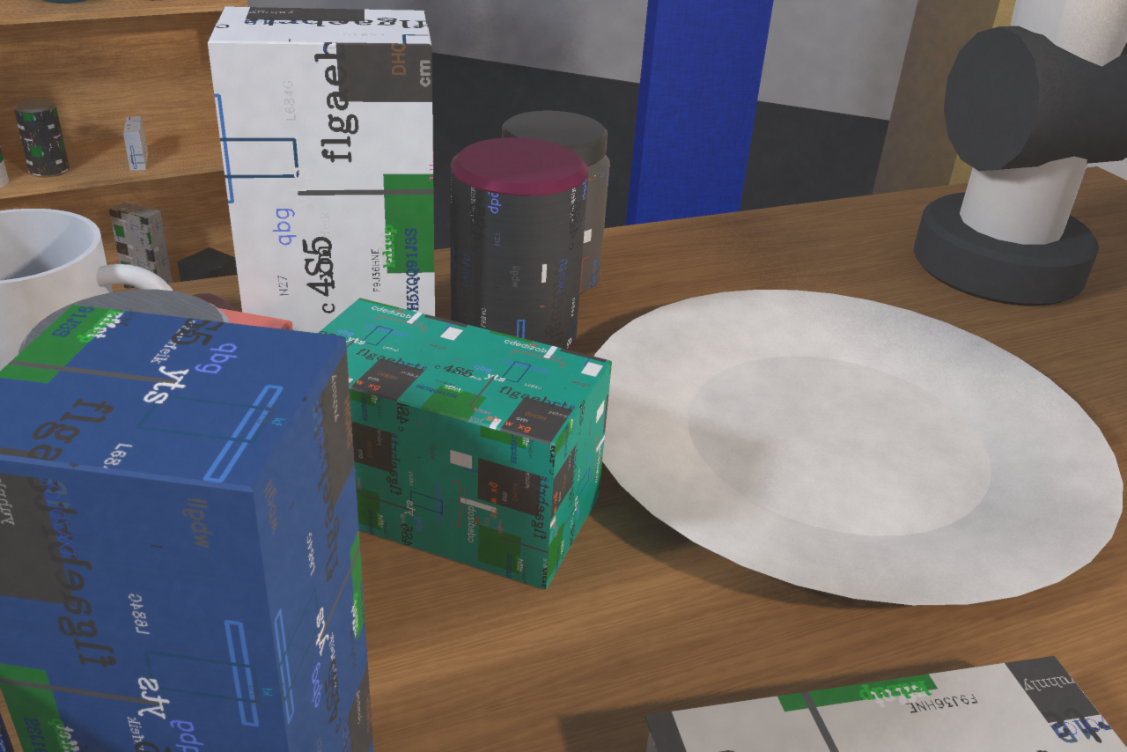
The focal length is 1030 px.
Input: For this image, determine the depth of the plate at (856, 447).
A) 21 inches
B) 12 inches
Output: A)
Input: In this image, which is closer: the box at (327, 158) or the surface at (507, 508)?
A) the surface at (507, 508)
B) the box at (327, 158)
Output: A)
Input: I'd like to know how much farther the can at (518, 238) is than the surface at (201, 424) from where the camera is.
A) 24 inches
B) 12 inches
Output: B)
Input: How far back from the surface at (143, 328) is the surface at (466, 171) along the optical axis?
A) 6 inches
B) 11 inches
Output: B)
